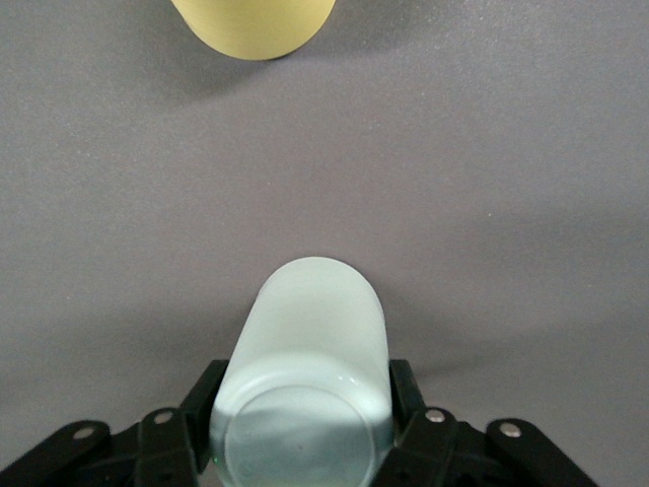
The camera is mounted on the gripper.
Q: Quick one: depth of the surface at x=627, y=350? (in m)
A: 0.198 metres
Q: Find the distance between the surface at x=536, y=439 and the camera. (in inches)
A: 3.9 inches
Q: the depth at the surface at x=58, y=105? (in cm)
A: 18.2 centimetres
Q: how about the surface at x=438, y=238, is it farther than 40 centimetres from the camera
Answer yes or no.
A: no
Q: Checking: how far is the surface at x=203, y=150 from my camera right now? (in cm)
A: 18.5 centimetres
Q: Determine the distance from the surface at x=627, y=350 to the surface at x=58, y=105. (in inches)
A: 12.0 inches
